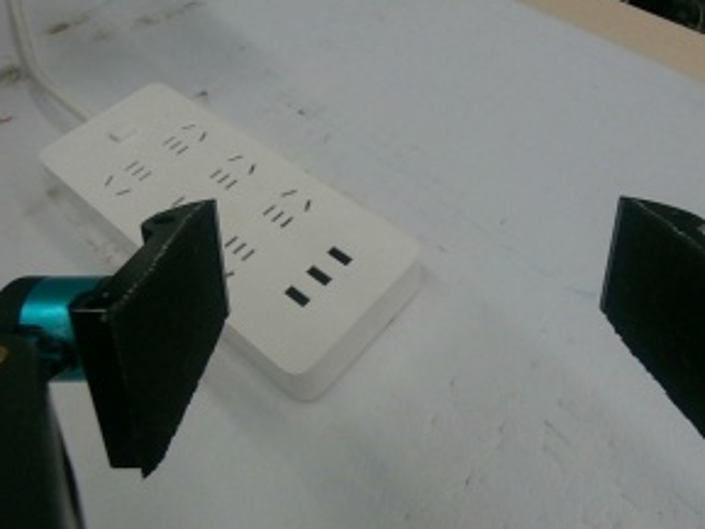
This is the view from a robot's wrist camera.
Input: What's the z-distance of the spot at pixel <547, 25> from the camera, in millimeters? Digits only.
Output: 393
Input: I'm trying to figure out if the spot at pixel <198, 457> or the spot at pixel <408, 166> is closer to the camera. Which?
Output: spot at pixel <198, 457>
Input: Which sits in front relative to the camera, the spot at pixel <118, 106> or the spot at pixel <559, 52>?
Output: spot at pixel <118, 106>
Input: What is the distance between the spot at pixel <408, 166> and the spot at pixel <454, 191>, measured point to point, in millimeters? Digits only.
Output: 33
